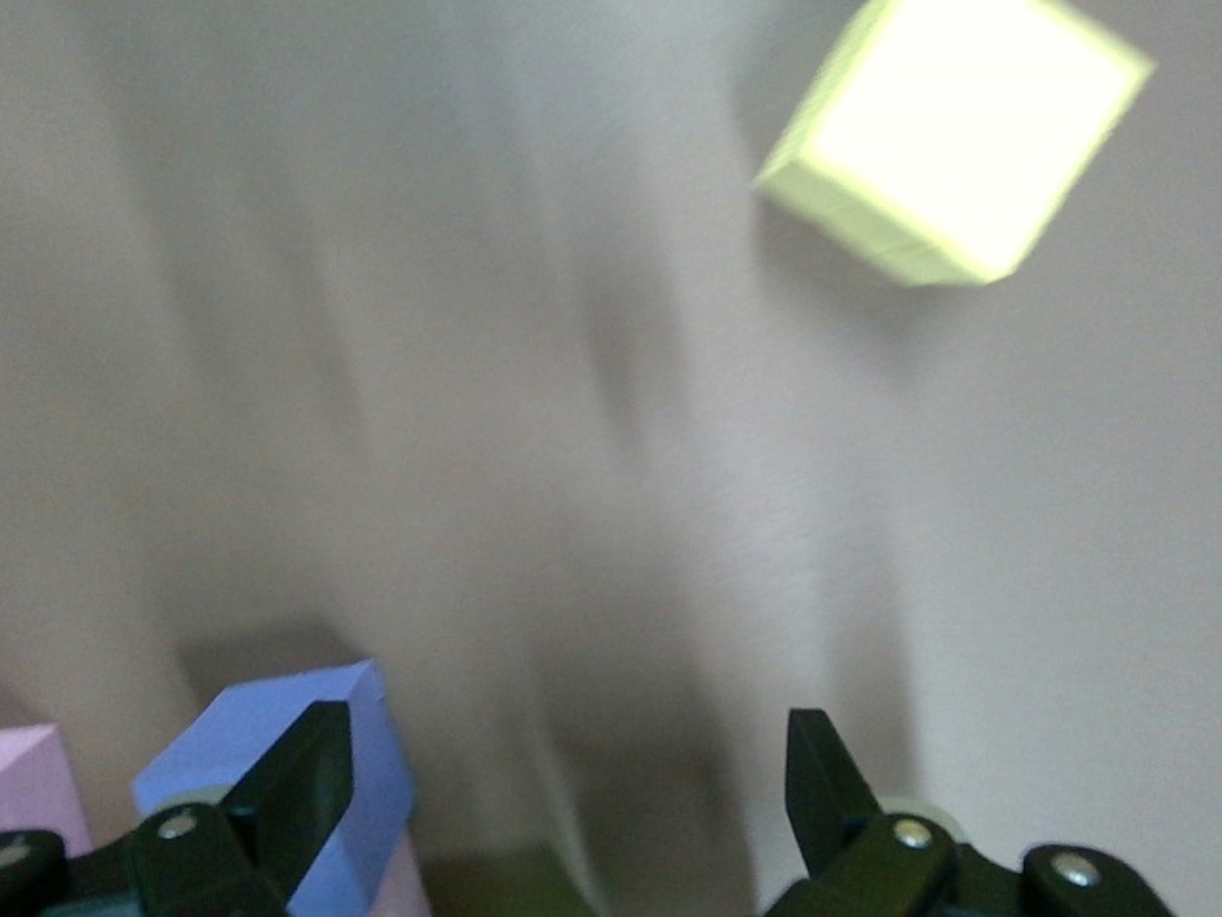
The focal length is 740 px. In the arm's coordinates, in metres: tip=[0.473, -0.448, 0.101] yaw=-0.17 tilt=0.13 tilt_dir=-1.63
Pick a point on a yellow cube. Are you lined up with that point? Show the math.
Yellow cube: pixel (951, 119)
Spot straight below the gripper: (584, 572)
Offset right in the image ≈ 0.097 m
Offset up in the image ≈ 0.138 m
Image right, in the arm's axes = (cos(yaw), sin(yaw)) = (cos(-0.17), sin(-0.17)) = (0.986, -0.169)
Image up, in the arm's axes = (-sin(yaw), cos(yaw)) = (0.169, 0.986)
Move = offset right × image right + offset up × image up = 0.097 × (0.986, -0.169) + 0.138 × (0.169, 0.986) = (0.119, 0.120) m
Target = tip + move = (0.473, -0.448) + (0.119, 0.120) = (0.592, -0.328) m
Length of the move = √(0.119² + 0.120²) = 0.169 m
Lined up (within 0.02 m)? 0.169 ≥ 0.02, so no
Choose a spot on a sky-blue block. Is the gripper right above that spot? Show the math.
Sky-blue block: pixel (249, 715)
Spot straight below the gripper: (584, 572)
Offset right in the image ≈ -0.117 m
Offset up in the image ≈ -0.040 m
Image right, in the arm's axes = (cos(yaw), sin(yaw)) = (cos(-0.17), sin(-0.17)) = (0.986, -0.169)
Image up, in the arm's axes = (-sin(yaw), cos(yaw)) = (0.169, 0.986)
Move = offset right × image right + offset up × image up = -0.117 × (0.986, -0.169) + (-0.040) × (0.169, 0.986) = (-0.122, -0.020) m
Target = tip + move = (0.473, -0.448) + (-0.122, -0.020) = (0.351, -0.468) m
Length of the move = √((-0.122)² + (-0.020)²) = 0.124 m
Lined up (within 0.02 m)? 0.124 ≥ 0.02, so no
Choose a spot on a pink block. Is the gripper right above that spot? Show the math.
Pink block: pixel (41, 797)
Spot straight below the gripper: (584, 572)
Offset right in the image ≈ -0.205 m
Offset up in the image ≈ -0.078 m
Image right, in the arm's axes = (cos(yaw), sin(yaw)) = (cos(-0.17), sin(-0.17)) = (0.986, -0.169)
Image up, in the arm's axes = (-sin(yaw), cos(yaw)) = (0.169, 0.986)
Move = offset right × image right + offset up × image up = -0.205 × (0.986, -0.169) + (-0.078) × (0.169, 0.986) = (-0.215, -0.042) m
Target = tip + move = (0.473, -0.448) + (-0.215, -0.042) = (0.258, -0.490) m
Length of the move = √((-0.215)² + (-0.042)²) = 0.219 m
Lined up (within 0.02 m)? 0.219 ≥ 0.02, so no
